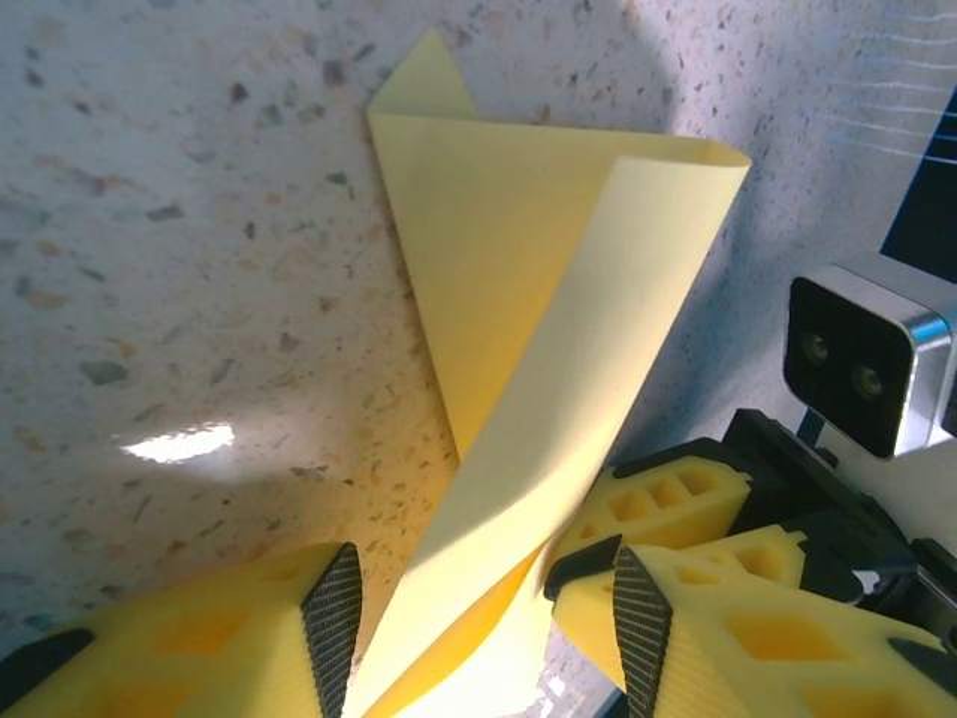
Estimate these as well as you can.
sideways and up-down gripper shift to the paper at <536, 385> (centimeters; use signs: + is right and up):
+1, +3
the paper at <536, 385> depth (from camera) (centimeters):
9
